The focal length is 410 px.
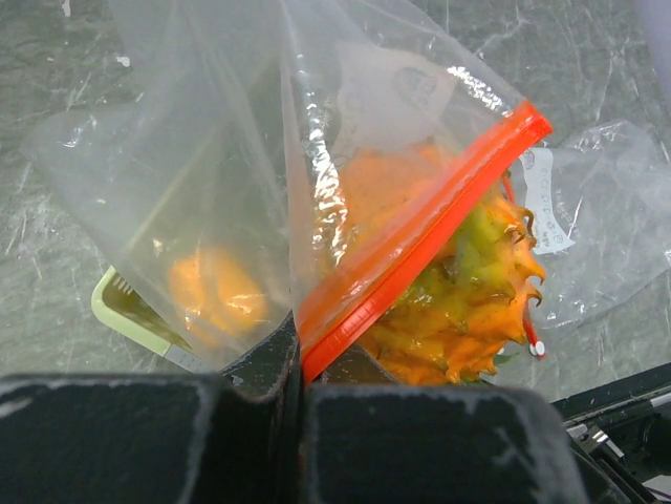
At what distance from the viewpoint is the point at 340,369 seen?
0.085m

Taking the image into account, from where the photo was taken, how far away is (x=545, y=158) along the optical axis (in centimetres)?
48.1

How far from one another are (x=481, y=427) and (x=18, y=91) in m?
0.478

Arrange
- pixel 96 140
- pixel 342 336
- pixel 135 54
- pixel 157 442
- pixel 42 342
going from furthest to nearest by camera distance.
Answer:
1. pixel 135 54
2. pixel 96 140
3. pixel 42 342
4. pixel 342 336
5. pixel 157 442

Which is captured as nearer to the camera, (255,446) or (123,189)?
(255,446)

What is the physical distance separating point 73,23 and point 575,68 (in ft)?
2.118

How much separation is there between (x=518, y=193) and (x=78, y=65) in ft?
1.546

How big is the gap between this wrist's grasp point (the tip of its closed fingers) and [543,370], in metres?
0.427

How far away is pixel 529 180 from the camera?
0.470 metres

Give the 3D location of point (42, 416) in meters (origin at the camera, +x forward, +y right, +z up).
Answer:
(0.031, -0.022, -0.012)

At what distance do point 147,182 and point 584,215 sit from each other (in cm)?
53.1

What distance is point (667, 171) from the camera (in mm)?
618

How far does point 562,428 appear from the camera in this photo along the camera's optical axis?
0.103ft

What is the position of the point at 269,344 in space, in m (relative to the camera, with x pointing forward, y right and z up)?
(0.098, -0.015, -0.021)

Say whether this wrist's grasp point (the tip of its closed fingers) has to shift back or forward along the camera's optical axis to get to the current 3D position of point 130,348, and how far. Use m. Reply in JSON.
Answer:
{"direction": "forward", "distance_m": 0.207}

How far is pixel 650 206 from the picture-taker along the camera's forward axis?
1.938ft

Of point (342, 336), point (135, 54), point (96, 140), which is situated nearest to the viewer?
point (342, 336)

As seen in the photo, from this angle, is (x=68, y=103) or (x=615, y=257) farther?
(x=615, y=257)

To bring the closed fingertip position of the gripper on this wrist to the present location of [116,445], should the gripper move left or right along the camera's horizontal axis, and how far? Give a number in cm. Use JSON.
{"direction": "left", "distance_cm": 1.7}

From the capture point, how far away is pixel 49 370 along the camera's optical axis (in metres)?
0.335

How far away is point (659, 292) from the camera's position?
562 millimetres

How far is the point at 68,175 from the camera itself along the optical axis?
36.3 cm

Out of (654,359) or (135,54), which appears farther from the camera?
(654,359)

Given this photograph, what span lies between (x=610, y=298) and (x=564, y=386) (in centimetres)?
14.0

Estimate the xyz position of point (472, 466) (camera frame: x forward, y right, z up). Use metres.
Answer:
(0.030, 0.010, -0.015)

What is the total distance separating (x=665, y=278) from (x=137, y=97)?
706 mm

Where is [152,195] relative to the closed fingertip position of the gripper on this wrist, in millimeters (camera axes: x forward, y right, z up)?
(200, -157, 69)
